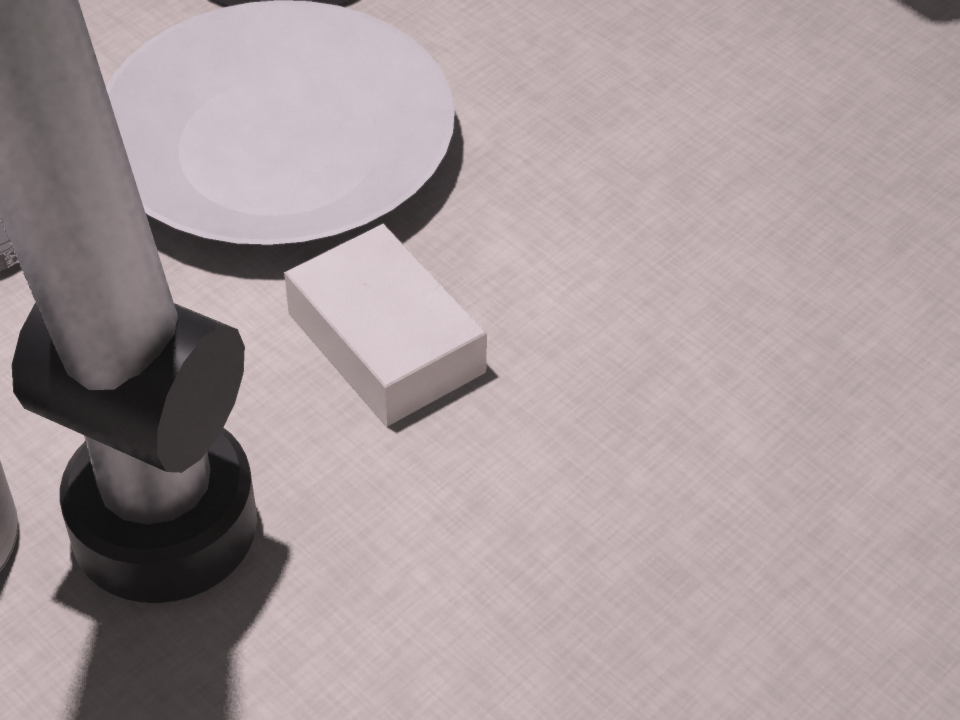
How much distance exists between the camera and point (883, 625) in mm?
683

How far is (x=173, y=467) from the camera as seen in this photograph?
0.620m

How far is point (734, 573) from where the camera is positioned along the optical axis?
698 mm

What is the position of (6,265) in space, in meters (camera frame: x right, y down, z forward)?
(-0.210, -0.042, 0.788)

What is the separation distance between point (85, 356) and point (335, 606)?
6.18 inches

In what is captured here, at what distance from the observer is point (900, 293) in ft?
2.605

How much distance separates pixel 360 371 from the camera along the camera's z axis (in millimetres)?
738

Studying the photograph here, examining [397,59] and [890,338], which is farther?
[397,59]

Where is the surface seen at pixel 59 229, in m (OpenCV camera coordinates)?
(-0.126, -0.039, 0.530)

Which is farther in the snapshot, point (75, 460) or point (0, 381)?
point (0, 381)

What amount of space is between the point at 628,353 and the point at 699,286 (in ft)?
0.171

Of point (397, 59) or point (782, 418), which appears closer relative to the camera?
point (782, 418)

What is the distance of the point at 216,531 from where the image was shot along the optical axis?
66.8 cm

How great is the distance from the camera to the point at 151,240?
1.880ft

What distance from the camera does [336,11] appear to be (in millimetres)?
880

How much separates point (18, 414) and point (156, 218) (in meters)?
0.108

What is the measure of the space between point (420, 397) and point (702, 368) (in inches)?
4.87

